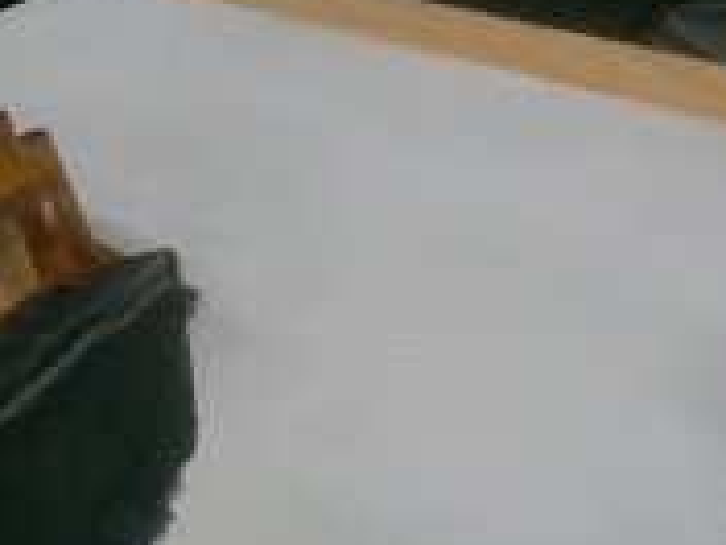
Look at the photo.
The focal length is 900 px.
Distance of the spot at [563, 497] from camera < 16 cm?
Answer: nope
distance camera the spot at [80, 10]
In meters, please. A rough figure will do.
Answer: approx. 0.65 m
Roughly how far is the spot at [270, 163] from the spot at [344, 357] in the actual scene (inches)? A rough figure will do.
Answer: approx. 6 in
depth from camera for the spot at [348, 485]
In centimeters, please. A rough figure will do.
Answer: approx. 29 cm
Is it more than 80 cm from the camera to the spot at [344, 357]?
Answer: nope
